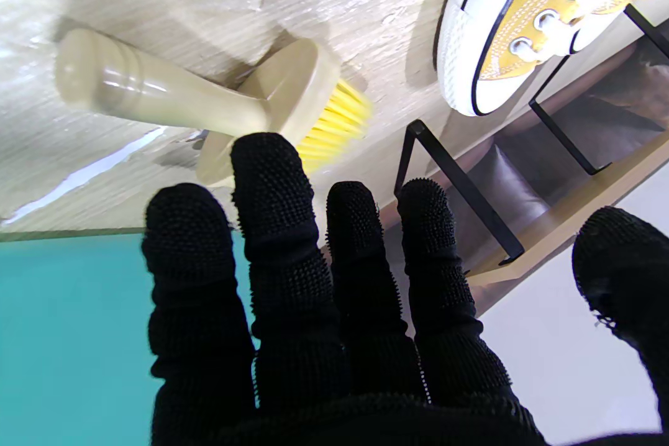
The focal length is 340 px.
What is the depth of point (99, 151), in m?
0.134
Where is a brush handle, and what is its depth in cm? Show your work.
Position in the image: (150, 94)
Edge pixels: (149, 122), (172, 64)
Size in pixels = sqrt((172 - 149)**2 + (122 - 64)**2) = 62 px
Actual size ~ 1.9 cm
Depth = focal length * actual size / size in pixels = 340 * 1.9 / 62 = 10.4 cm
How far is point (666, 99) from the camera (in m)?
0.577
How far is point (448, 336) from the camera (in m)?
0.093
